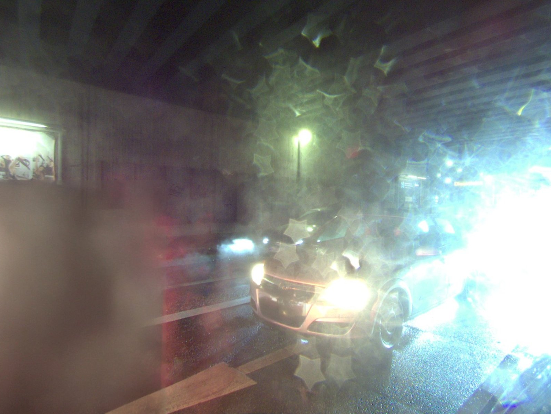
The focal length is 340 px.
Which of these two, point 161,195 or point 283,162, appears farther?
point 283,162

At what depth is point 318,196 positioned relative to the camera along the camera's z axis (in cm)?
1786

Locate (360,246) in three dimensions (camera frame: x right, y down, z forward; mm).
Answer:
(1338, 593, 5463)

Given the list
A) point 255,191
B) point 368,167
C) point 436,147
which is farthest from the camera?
point 436,147

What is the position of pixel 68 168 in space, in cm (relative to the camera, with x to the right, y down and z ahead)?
(-601, -108, 962)

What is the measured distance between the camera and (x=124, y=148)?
1072cm

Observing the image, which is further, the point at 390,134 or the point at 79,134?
the point at 390,134

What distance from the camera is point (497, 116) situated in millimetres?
15641

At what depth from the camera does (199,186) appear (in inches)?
501

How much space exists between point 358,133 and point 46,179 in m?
15.5

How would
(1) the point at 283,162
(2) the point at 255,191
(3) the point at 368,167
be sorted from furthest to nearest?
(3) the point at 368,167 > (1) the point at 283,162 > (2) the point at 255,191

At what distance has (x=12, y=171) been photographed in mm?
8589

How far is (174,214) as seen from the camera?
12061 mm

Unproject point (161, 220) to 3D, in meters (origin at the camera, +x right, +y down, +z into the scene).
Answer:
(-3.95, 0.44, 11.69)

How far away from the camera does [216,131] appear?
1328 centimetres

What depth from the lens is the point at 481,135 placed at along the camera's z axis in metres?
19.7

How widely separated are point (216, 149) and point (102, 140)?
4261 mm

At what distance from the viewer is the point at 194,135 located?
41.1 feet

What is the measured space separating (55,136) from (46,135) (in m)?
0.21

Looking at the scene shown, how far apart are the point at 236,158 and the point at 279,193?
286cm

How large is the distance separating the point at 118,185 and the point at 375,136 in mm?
14931

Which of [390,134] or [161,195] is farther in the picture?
[390,134]

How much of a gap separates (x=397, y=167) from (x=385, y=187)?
6.83 ft
